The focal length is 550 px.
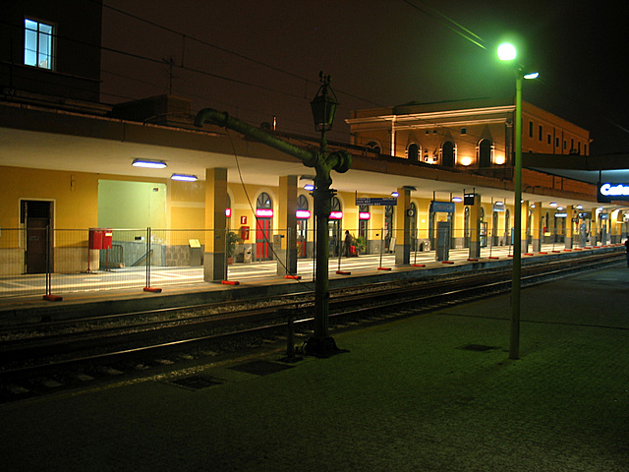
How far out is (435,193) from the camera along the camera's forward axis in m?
33.8

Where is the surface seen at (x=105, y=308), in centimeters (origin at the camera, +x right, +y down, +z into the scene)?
(-514, 178, 1359)

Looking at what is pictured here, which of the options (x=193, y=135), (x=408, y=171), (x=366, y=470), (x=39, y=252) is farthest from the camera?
(x=408, y=171)

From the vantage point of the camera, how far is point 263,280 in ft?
62.6

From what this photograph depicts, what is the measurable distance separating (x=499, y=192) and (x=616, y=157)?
17.7 meters

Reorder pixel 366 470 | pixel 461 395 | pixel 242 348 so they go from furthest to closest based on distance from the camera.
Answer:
pixel 242 348 → pixel 461 395 → pixel 366 470

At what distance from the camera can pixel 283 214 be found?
21406mm

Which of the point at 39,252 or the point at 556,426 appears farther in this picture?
the point at 39,252

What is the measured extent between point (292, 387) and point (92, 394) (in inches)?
95.1

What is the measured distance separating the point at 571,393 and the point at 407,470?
323 cm

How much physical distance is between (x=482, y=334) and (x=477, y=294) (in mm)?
7907

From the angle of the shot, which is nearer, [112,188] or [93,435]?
[93,435]

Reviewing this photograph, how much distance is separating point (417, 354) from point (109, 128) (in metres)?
9.01

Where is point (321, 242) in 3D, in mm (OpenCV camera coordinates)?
(118, 102, 8844)

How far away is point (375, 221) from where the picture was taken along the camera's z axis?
34.7 m

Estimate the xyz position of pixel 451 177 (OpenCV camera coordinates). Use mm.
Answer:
(6482, -2765, 26078)

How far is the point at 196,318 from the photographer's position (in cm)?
1288

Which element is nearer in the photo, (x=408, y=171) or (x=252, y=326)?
(x=252, y=326)

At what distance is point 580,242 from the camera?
5388 cm

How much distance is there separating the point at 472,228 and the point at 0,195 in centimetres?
2367

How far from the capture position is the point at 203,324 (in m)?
11.2

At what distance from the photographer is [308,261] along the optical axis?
94.7 ft

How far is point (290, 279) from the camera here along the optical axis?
19.7m
